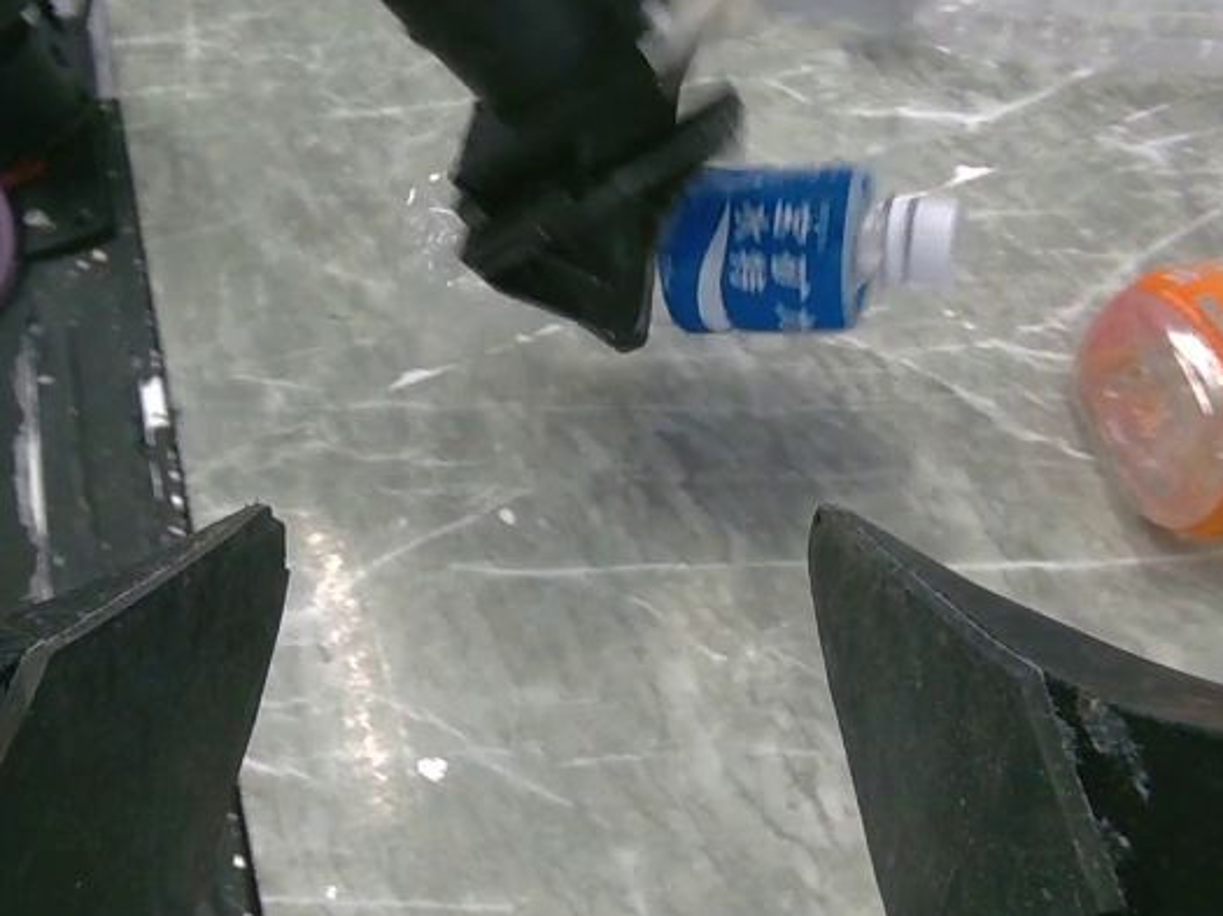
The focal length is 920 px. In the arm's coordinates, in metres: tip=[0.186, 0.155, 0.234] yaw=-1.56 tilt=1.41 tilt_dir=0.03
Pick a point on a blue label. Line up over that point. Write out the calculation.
Blue label: pixel (758, 245)
Where the gripper would land: (618, 773)
Gap right in the picture ≈ 0.057 m
Gap up in the picture ≈ 0.152 m
Picture right, in the arm's axes = (cos(yaw), sin(yaw)) = (cos(-1.56), sin(-1.56)) = (0.011, -1.000)
Picture up, in the arm's axes = (-sin(yaw), cos(yaw)) = (1.000, 0.011)
Move = gap right × picture right + gap up × picture up = 0.057 × (0.011, -1.000) + 0.152 × (1.000, 0.011) = (0.153, -0.055) m
Goal = tip + move = (0.186, 0.155) + (0.153, -0.055) = (0.339, 0.100) m
Length of the move = √(0.153² + (-0.055)²) = 0.163 m
Lined up to begin with (within 0.02 m)? 0.163 ≥ 0.02, so no
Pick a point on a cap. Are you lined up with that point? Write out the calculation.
Cap: pixel (918, 222)
Where the gripper would land: (618, 773)
Gap right in the picture ≈ 0.111 m
Gap up in the picture ≈ 0.155 m
Picture right, in the arm's axes = (cos(yaw), sin(yaw)) = (cos(-1.56), sin(-1.56)) = (0.011, -1.000)
Picture up, in the arm's axes = (-sin(yaw), cos(yaw)) = (1.000, 0.011)
Move = gap right × picture right + gap up × picture up = 0.111 × (0.011, -1.000) + 0.155 × (1.000, 0.011) = (0.156, -0.109) m
Goal = tip + move = (0.186, 0.155) + (0.156, -0.109) = (0.342, 0.046) m
Length of the move = √(0.156² + (-0.109)²) = 0.190 m
Lined up (within 0.02 m)? 0.190 ≥ 0.02, so no
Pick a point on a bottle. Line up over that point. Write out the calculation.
Bottle: pixel (1193, 357)
Where the gripper would land: (618, 773)
Gap right in the picture ≈ 0.214 m
Gap up in the picture ≈ 0.128 m
Picture right, in the arm's axes = (cos(yaw), sin(yaw)) = (cos(-1.56), sin(-1.56)) = (0.011, -1.000)
Picture up, in the arm's axes = (-sin(yaw), cos(yaw)) = (1.000, 0.011)
Move = gap right × picture right + gap up × picture up = 0.214 × (0.011, -1.000) + 0.128 × (1.000, 0.011) = (0.130, -0.213) m
Goal = tip + move = (0.186, 0.155) + (0.130, -0.213) = (0.316, -0.058) m
Length of the move = √(0.130² + (-0.213)²) = 0.250 m
Lined up to begin with (within 0.02 m)? 0.250 ≥ 0.02, so no
